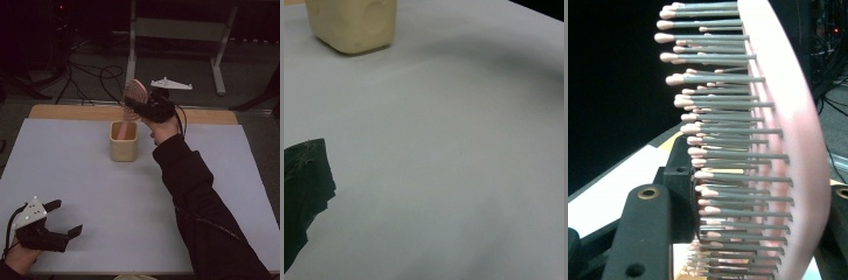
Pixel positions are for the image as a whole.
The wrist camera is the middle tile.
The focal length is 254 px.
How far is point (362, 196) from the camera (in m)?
0.165
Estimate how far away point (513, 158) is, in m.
0.213
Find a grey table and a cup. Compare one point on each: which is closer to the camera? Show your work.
Grey table: pixel (445, 145), depth ≈ 21.1 cm
Cup: pixel (352, 22), depth ≈ 26.1 cm
Depths: 21.1 < 26.1
Answer: grey table
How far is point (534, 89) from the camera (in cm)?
30.4
